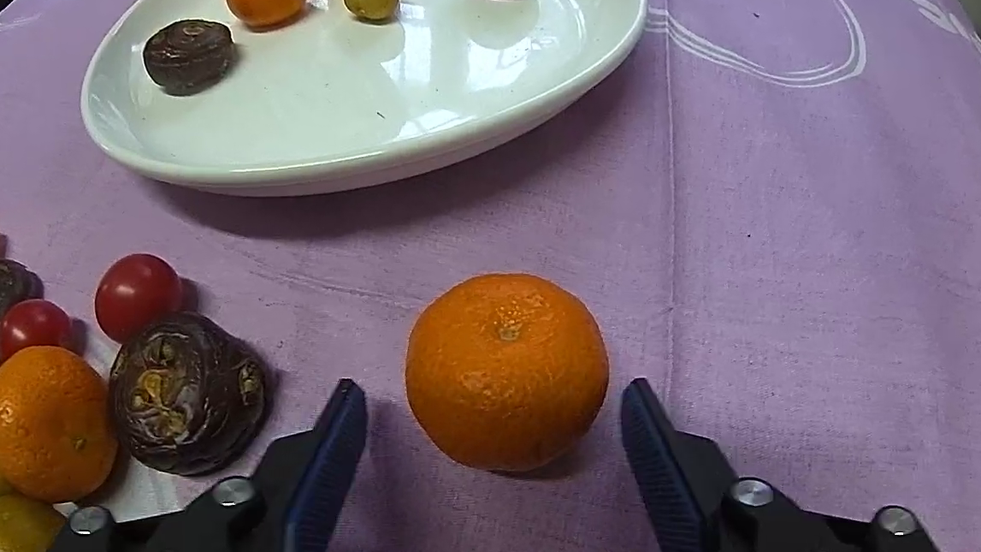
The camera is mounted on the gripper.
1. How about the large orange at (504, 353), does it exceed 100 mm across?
no
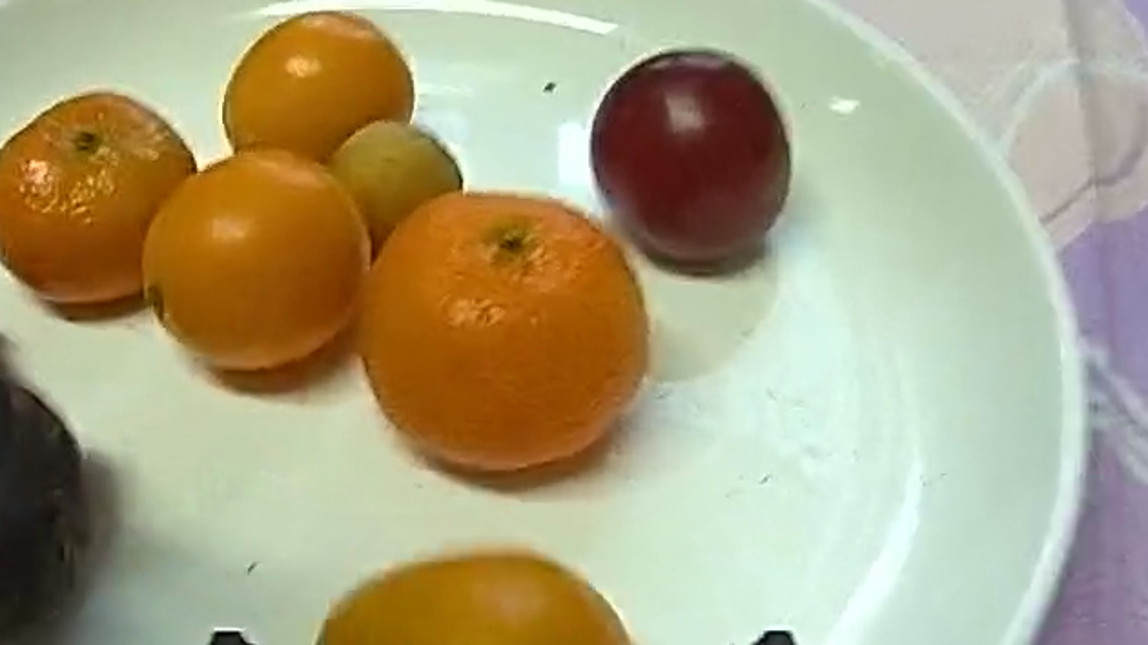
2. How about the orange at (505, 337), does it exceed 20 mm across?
yes
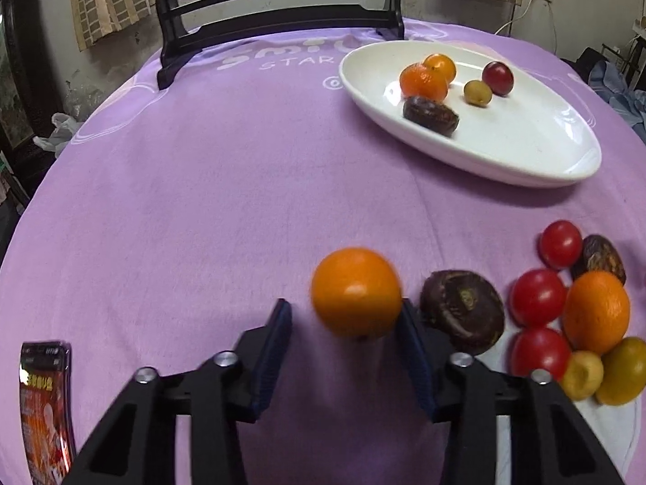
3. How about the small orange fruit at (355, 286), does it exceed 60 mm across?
no
